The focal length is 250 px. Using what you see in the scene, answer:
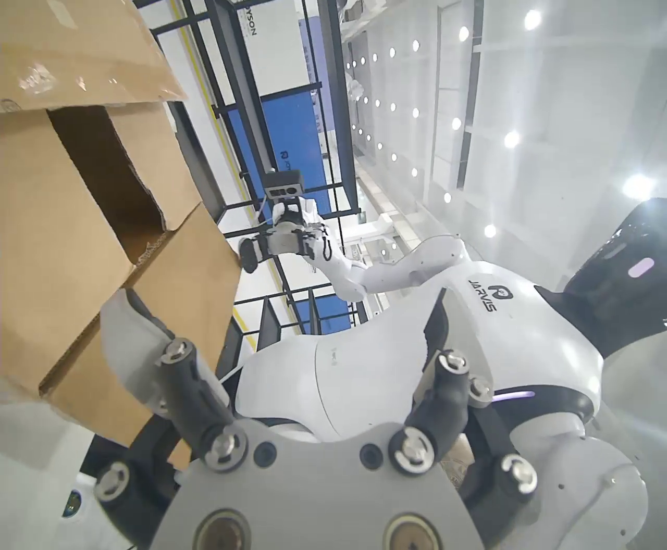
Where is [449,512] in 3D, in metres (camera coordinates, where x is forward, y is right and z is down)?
(0.046, 0.026, 0.046)

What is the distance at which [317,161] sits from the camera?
294.7 cm

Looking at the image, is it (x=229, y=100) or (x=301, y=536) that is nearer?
(x=301, y=536)

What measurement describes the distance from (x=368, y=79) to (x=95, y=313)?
7.181 metres

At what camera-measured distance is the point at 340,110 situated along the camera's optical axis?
0.871 m

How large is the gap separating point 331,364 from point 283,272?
10.939 feet

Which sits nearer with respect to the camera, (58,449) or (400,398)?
(58,449)

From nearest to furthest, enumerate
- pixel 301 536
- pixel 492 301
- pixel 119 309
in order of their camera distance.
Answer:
pixel 301 536 → pixel 119 309 → pixel 492 301

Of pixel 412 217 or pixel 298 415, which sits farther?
pixel 412 217

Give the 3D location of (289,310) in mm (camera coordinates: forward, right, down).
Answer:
(3943, -455, 480)

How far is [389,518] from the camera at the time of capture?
0.044 metres

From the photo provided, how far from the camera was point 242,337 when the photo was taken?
82.94 inches

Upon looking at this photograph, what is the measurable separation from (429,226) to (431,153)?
1532 millimetres

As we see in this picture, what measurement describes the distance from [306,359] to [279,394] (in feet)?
0.275

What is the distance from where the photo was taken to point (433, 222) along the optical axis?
565.5 cm

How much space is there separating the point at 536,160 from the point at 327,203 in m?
3.337

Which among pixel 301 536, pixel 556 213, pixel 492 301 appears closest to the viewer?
pixel 301 536

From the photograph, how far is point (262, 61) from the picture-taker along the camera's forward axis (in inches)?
90.46

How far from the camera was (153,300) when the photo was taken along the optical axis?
8.06 inches

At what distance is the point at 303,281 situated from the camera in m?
3.895

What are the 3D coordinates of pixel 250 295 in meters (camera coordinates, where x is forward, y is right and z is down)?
(2.715, -0.739, 0.173)

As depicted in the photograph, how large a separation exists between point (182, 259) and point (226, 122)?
3029 millimetres

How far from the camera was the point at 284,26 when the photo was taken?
2134mm
